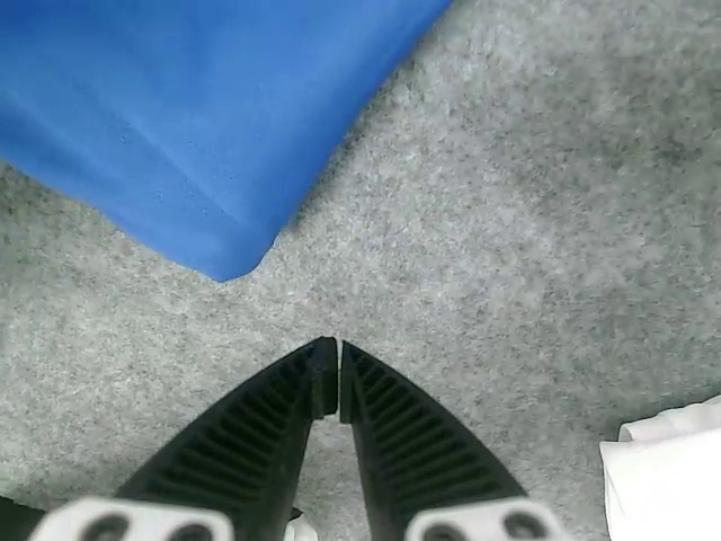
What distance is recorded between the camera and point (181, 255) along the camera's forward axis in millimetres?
179

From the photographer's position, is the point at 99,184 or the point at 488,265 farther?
the point at 488,265

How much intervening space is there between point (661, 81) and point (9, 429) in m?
0.323

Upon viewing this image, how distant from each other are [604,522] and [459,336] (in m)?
0.148

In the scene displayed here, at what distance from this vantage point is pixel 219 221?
0.569 ft

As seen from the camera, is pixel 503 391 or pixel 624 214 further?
pixel 503 391

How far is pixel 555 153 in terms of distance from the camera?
0.189 m

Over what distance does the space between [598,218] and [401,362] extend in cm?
10.3

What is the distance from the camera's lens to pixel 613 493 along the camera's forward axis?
0.803 ft

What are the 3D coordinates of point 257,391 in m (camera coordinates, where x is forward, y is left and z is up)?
(0.108, 0.024, -0.026)

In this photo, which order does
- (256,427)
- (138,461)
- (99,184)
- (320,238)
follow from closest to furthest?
(256,427) < (99,184) < (320,238) < (138,461)

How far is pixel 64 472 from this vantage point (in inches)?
10.27

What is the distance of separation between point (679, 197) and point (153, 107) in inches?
7.61

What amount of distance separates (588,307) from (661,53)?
10.0 centimetres

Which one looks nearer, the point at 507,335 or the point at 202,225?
the point at 202,225

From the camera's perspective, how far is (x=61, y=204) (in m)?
0.202

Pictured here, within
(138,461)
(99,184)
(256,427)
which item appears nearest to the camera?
(256,427)

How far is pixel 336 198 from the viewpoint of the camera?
199 millimetres

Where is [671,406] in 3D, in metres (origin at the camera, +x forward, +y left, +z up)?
(0.239, -0.141, -0.063)

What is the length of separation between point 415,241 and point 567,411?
115 millimetres

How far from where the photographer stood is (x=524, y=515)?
7.5 centimetres

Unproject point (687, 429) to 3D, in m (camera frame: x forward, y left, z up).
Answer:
(0.220, -0.137, -0.069)

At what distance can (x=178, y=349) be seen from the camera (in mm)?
231
